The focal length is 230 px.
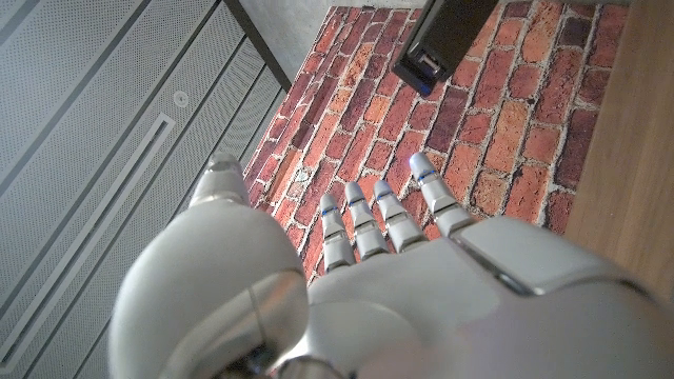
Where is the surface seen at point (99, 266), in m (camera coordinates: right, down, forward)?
(-1.098, 0.310, 1.109)

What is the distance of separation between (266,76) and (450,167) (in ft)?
4.556

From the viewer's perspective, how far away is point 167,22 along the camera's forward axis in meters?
1.054

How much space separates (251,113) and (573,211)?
1.557 metres

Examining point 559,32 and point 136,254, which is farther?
point 136,254

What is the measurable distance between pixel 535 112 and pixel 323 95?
58.2 centimetres

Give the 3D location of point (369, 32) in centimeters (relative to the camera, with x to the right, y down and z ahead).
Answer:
(13.3, -53.4, 83.4)

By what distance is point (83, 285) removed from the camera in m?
1.082

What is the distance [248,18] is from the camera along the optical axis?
132.6 centimetres

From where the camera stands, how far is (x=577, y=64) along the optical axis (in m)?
0.547

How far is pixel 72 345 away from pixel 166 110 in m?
1.114

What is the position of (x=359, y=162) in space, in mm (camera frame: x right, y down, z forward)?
(78, -85, 659)

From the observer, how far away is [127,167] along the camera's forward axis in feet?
3.582

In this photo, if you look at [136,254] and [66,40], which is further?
[136,254]

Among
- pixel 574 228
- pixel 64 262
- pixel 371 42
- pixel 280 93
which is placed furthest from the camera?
pixel 280 93

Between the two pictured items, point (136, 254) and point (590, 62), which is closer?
point (590, 62)

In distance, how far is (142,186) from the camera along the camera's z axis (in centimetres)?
116.0

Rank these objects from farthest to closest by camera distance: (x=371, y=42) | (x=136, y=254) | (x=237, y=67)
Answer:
(x=237, y=67)
(x=136, y=254)
(x=371, y=42)

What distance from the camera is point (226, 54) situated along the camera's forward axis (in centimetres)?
130.3

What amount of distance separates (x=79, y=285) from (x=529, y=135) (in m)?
1.764

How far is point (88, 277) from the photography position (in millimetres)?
1088

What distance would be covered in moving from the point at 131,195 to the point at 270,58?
1064 mm

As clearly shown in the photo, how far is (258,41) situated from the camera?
1415 mm
